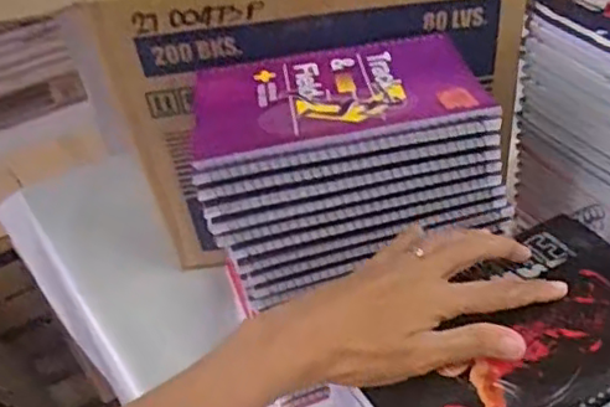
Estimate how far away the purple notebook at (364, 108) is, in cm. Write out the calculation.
Opposite edges: (191, 145), (477, 78)
True span ~ 20.4 cm
Span in pixels = sqrt((477 - 191)**2 + (145 - 78)**2) = 294 px
Focal length ~ 740 px
Depth = focal length * true span / span in pixels = 740 * 20.4 / 294 = 51.3 cm
